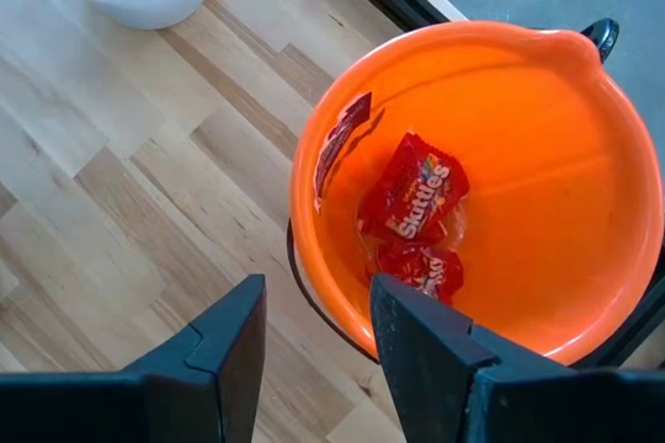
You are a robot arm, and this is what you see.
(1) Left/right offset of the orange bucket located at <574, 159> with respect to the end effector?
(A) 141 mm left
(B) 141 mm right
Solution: B
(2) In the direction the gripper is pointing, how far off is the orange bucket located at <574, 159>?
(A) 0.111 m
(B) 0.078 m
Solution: A
